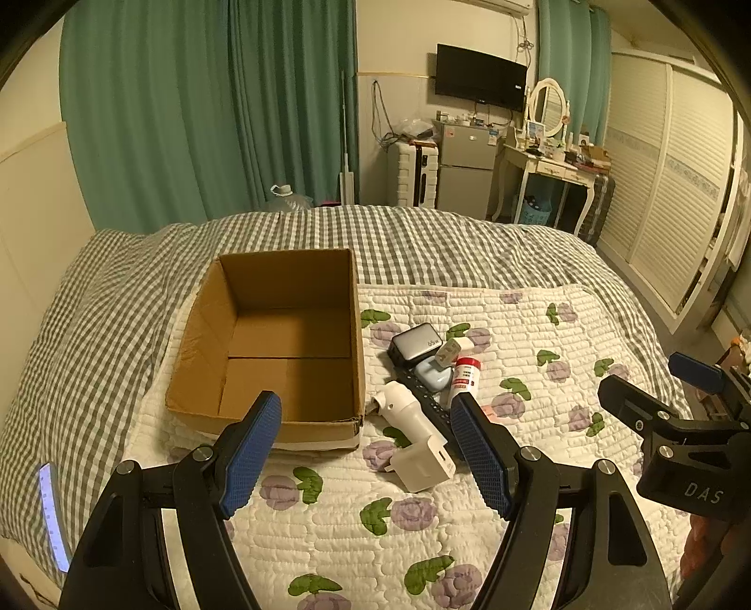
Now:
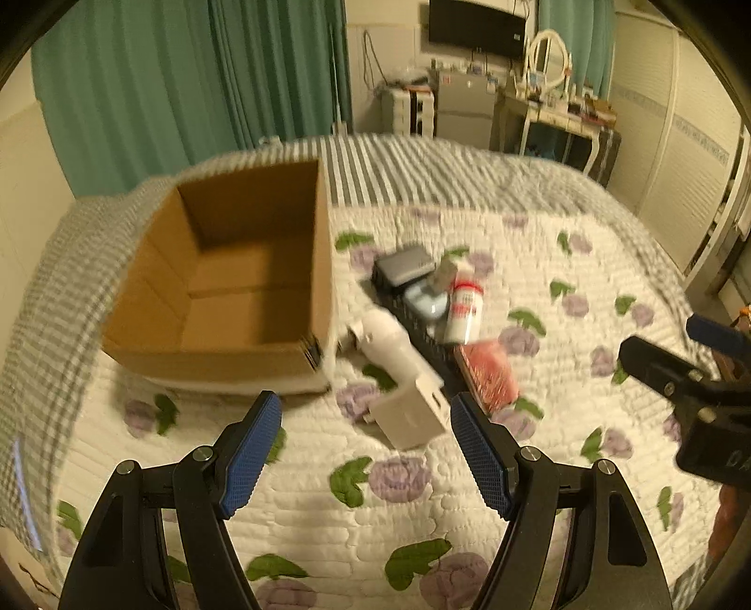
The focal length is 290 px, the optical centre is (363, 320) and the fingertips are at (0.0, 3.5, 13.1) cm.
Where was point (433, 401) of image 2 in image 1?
[440, 456]
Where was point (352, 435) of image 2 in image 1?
[376, 481]
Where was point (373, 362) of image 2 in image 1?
[392, 425]
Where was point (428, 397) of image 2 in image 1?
[436, 453]
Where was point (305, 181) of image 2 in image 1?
[340, 267]
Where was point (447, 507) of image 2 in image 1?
[449, 533]
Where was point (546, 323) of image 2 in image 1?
[532, 388]
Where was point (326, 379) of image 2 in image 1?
[358, 441]
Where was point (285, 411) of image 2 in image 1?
[320, 462]
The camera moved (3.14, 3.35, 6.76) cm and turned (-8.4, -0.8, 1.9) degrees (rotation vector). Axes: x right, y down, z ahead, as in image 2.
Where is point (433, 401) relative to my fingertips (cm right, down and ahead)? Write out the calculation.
Match in image 1: (440, 456)
Lens distortion: too large to triangulate
Depth ≈ 20.7 cm
Right of the camera ≈ 5.3 cm
Down from the camera ≈ 6.1 cm
From the fingertips = (right, down, depth) - fingertips = (5.3, 6.1, 20.7) - (0.0, 3.5, 13.1) = (5.3, 2.6, 7.6) cm
Would closing now pinch that exact spot? no
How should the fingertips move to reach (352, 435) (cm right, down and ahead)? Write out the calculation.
Match in image 1: (376, 481)
Lens distortion: too large to triangulate
Depth ≈ 23.1 cm
Right of the camera ≈ -0.9 cm
Down from the camera ≈ 9.6 cm
From the fingertips = (right, down, depth) - fingertips = (-0.9, 9.6, 23.1) - (0.0, 3.5, 13.1) = (-0.9, 6.1, 10.0) cm
Would closing now pinch that exact spot? no
